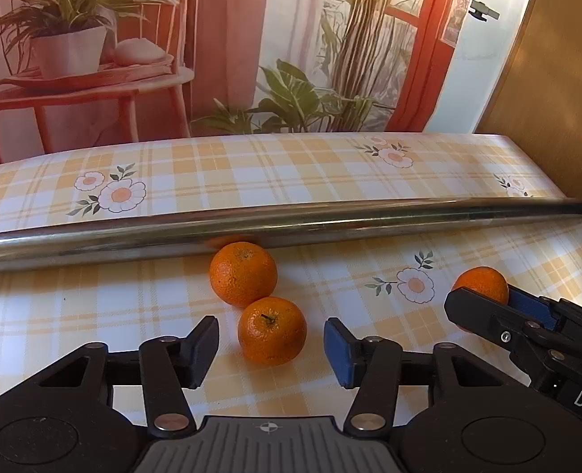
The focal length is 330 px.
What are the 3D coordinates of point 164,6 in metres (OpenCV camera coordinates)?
(-0.190, -0.364, 0.403)

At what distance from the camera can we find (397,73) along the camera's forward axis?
0.565 meters

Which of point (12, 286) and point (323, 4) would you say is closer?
point (12, 286)

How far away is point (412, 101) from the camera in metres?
0.616

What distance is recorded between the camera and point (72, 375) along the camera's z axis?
72 millimetres

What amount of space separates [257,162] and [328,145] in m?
0.086

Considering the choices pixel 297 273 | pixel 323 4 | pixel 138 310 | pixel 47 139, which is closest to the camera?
pixel 138 310

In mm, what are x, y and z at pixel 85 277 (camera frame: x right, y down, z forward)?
(-127, 25, 177)

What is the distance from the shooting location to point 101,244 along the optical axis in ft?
0.571

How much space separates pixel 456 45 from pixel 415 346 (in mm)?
626

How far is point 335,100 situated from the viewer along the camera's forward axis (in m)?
0.598

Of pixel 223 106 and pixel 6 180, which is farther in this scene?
pixel 223 106

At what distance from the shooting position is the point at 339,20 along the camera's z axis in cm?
47.7

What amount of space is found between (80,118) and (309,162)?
47.2 cm

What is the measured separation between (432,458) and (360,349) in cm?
5.6

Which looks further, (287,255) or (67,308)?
(287,255)

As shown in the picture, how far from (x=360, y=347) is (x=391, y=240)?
15.6 cm

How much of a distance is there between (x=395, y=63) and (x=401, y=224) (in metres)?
0.463

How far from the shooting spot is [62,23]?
356 mm

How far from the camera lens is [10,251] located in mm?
154

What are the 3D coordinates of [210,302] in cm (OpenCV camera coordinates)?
(-4.6, 3.8, 18.5)

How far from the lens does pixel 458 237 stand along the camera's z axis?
264 millimetres

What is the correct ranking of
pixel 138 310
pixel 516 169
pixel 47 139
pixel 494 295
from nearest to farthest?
pixel 494 295 → pixel 138 310 → pixel 516 169 → pixel 47 139
